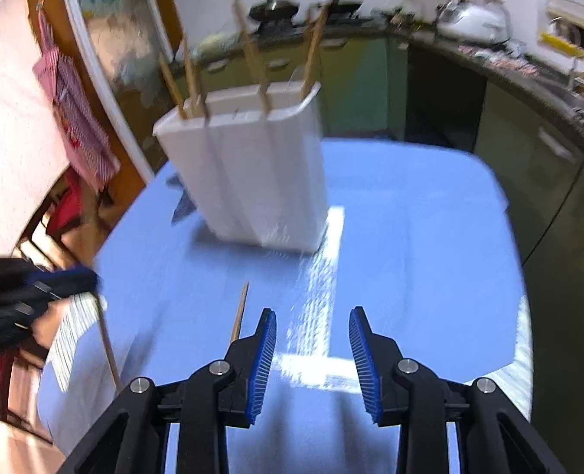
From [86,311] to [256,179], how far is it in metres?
0.323

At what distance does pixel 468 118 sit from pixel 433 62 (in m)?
0.306

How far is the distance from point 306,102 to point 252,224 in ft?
0.463

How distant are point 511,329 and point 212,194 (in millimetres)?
322

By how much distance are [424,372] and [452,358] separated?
156 millimetres

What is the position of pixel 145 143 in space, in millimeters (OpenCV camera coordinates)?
(-716, -463, 1108)

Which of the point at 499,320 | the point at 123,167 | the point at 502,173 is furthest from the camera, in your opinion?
the point at 123,167

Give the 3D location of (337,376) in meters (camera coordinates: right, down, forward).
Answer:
(0.036, 0.115, 0.196)

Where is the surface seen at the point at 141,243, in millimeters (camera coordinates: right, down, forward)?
(-228, 7, 357)

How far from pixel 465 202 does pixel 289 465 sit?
1.145ft

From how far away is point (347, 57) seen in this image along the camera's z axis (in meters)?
1.250

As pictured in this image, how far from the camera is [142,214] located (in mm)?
407

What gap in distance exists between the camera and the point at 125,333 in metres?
0.260

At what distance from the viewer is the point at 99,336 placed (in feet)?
0.861

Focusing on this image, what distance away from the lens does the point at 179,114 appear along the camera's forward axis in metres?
0.234

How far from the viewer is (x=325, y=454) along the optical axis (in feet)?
0.506

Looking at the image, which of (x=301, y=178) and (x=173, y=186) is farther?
(x=173, y=186)

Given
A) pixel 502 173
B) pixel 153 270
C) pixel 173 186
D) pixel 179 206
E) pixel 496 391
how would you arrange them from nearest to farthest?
pixel 496 391, pixel 153 270, pixel 179 206, pixel 173 186, pixel 502 173

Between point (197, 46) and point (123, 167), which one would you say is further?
point (197, 46)

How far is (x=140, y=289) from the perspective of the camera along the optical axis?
298 millimetres

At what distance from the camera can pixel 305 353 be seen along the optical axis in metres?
0.215

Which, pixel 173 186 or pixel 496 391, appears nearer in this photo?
pixel 496 391

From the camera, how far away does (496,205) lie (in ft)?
0.905
